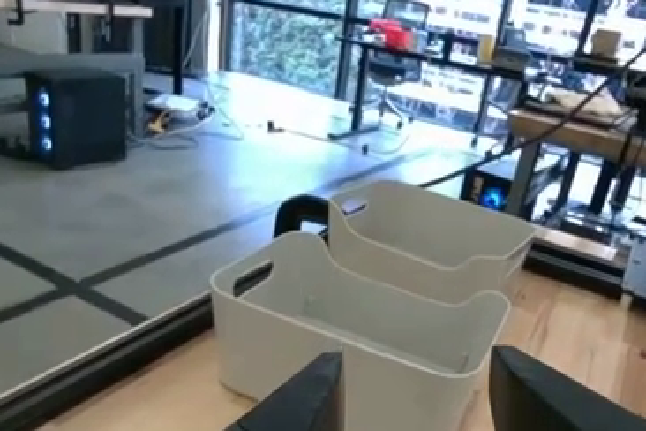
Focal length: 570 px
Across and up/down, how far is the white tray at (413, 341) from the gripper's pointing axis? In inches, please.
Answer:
right by 1.3in and down by 6.5in
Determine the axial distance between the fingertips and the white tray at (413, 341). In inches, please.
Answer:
13.5in
